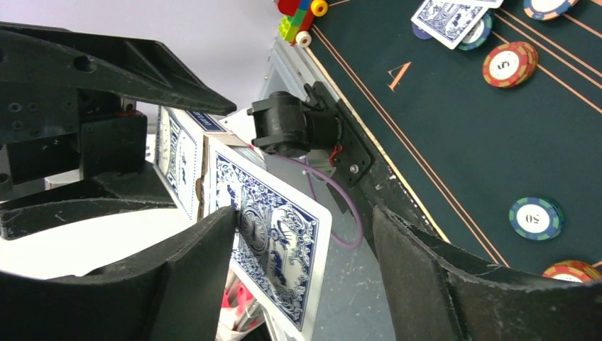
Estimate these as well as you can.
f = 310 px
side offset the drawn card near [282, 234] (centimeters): left: 0.7
